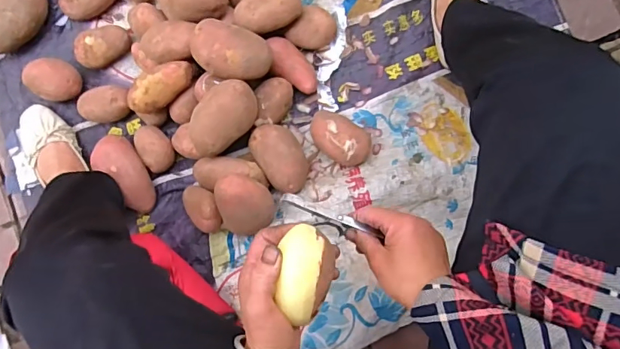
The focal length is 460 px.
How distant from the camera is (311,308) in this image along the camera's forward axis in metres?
0.406

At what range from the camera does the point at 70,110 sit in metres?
0.834

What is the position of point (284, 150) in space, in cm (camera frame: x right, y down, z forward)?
(-4.0, -3.9, 73.7)

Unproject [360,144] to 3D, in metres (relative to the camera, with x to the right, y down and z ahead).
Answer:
(0.084, -0.051, 0.770)

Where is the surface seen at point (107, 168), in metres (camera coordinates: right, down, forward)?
(-0.332, -0.011, 0.764)

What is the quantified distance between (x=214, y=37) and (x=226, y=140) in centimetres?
15.5

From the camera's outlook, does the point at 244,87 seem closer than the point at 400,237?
No

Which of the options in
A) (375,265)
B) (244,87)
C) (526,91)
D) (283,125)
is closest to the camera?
(526,91)

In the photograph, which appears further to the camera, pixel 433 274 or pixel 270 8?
pixel 270 8

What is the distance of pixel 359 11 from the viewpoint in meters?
0.806

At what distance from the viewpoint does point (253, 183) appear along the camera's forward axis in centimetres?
70.8

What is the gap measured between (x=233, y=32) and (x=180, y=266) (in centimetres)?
38.3

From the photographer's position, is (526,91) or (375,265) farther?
(375,265)

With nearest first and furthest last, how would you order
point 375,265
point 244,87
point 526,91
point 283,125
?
point 526,91, point 375,265, point 244,87, point 283,125

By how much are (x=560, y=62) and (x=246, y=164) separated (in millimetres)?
482

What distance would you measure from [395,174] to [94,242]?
46.1 cm

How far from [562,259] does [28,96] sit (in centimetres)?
87.3

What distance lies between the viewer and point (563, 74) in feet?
1.244

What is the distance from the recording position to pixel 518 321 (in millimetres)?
372

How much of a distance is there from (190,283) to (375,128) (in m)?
0.407

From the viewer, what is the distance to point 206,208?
0.740 meters

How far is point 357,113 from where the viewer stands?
79.7 centimetres

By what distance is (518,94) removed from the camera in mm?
407
